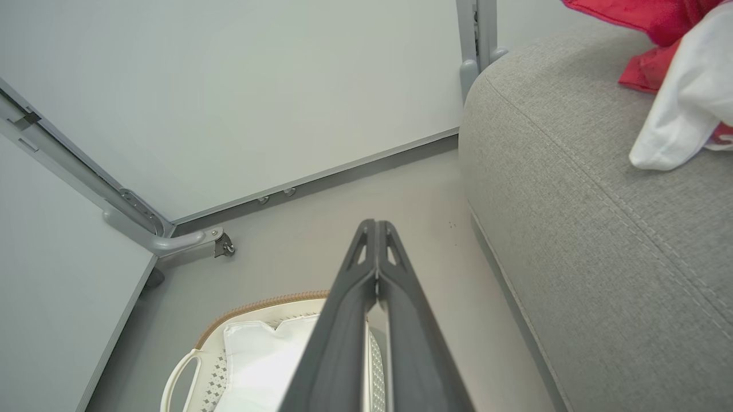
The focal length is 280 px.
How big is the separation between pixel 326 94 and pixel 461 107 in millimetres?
336

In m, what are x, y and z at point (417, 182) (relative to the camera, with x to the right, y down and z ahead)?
(0.140, -0.057, 0.754)

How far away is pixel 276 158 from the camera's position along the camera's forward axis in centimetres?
75.8

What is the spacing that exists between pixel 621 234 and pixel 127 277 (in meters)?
0.94

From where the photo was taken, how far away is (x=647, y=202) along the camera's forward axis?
179mm

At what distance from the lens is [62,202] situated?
0.59 metres

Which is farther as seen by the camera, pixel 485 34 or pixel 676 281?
pixel 485 34

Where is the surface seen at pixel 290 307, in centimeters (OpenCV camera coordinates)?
(-12.5, 17.1, 46.3)

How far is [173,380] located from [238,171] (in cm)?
52.0

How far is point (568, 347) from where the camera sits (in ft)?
0.80

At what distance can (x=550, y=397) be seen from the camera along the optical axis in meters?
0.38

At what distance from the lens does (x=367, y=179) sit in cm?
83.5

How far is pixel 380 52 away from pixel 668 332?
620mm

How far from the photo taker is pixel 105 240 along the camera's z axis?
2.176 ft

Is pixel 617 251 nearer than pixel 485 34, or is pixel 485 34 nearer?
pixel 617 251

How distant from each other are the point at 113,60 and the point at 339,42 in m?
0.47

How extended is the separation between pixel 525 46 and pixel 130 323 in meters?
1.09

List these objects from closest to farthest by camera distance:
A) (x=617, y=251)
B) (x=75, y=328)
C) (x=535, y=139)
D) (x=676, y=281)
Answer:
(x=676, y=281), (x=617, y=251), (x=535, y=139), (x=75, y=328)

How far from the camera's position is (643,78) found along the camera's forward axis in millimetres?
214

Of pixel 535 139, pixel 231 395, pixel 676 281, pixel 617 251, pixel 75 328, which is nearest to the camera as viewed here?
pixel 676 281

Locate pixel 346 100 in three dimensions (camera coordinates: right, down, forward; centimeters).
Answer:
(-4.5, -24.6, 66.8)

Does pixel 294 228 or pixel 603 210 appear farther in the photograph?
pixel 294 228

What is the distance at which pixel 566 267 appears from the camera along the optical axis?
0.743 feet
